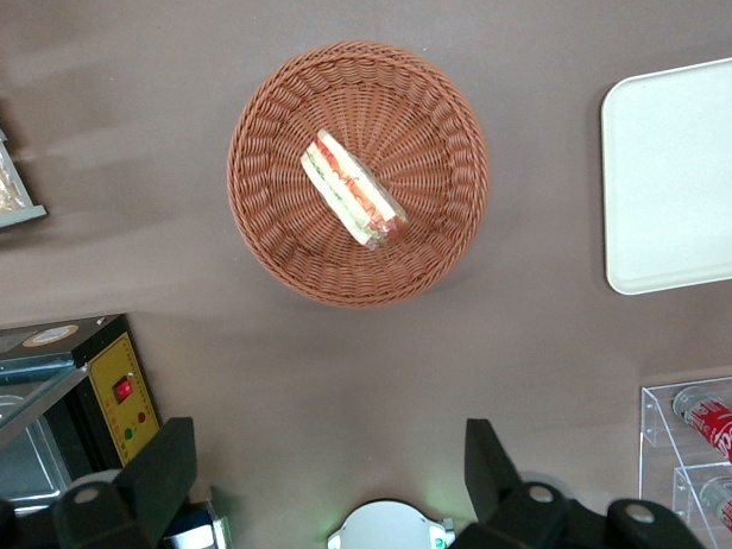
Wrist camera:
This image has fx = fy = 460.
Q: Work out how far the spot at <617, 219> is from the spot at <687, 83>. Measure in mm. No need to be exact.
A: 165
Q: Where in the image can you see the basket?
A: <271, 223>
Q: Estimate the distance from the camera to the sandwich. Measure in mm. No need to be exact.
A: 475
